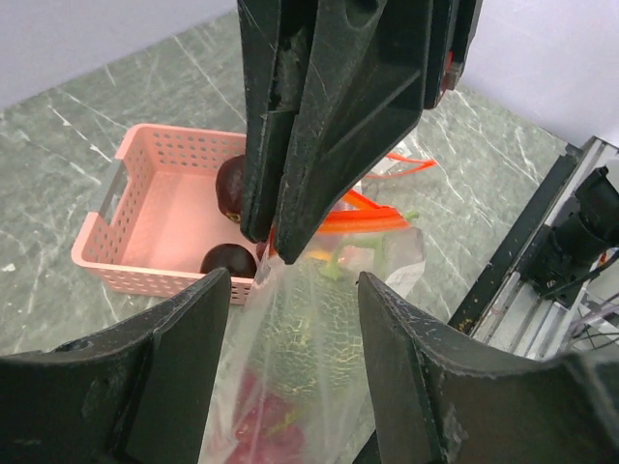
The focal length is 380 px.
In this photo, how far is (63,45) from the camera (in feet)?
1.96

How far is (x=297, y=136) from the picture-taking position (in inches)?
4.34

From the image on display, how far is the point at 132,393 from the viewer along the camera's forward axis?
72 mm

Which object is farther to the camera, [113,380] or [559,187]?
[559,187]

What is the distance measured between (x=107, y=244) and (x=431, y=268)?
0.40 meters

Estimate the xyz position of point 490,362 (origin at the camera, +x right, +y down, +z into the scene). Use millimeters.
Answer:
(32, 23, 66)

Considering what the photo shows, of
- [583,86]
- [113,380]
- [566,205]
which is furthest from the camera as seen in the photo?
[583,86]

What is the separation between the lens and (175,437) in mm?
91

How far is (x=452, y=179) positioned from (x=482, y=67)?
0.31 metres

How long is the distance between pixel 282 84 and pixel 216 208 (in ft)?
1.38

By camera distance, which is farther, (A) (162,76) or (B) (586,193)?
(A) (162,76)

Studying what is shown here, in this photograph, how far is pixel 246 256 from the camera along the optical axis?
0.43 metres

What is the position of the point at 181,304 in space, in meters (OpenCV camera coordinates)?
(-0.034, 0.019, 0.102)

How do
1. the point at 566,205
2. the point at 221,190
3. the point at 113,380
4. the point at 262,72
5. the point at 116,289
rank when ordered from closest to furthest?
1. the point at 113,380
2. the point at 262,72
3. the point at 116,289
4. the point at 221,190
5. the point at 566,205

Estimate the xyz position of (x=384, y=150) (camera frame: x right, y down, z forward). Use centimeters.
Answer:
(2.8, -3.1, 14.1)

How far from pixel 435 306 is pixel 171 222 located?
0.36 meters

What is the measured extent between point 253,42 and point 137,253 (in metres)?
0.42

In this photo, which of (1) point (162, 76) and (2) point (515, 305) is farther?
(1) point (162, 76)

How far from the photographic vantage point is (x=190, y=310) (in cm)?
10.1

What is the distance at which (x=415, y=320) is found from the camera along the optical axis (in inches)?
3.87

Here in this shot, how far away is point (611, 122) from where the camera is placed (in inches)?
26.45

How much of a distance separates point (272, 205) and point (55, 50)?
662 mm

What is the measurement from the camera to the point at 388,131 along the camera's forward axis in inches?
5.52
